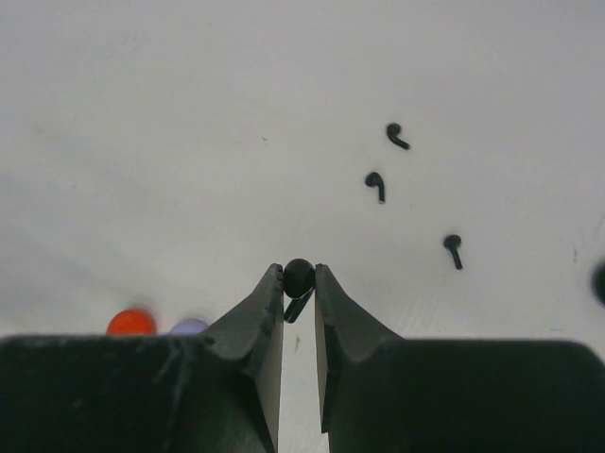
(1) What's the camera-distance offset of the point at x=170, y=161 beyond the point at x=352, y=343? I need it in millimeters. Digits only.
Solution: 343
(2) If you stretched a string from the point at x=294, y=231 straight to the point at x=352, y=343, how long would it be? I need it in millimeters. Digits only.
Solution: 302
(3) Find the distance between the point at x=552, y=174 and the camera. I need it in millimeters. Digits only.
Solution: 342
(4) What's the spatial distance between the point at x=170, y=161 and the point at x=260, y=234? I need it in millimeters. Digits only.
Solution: 139
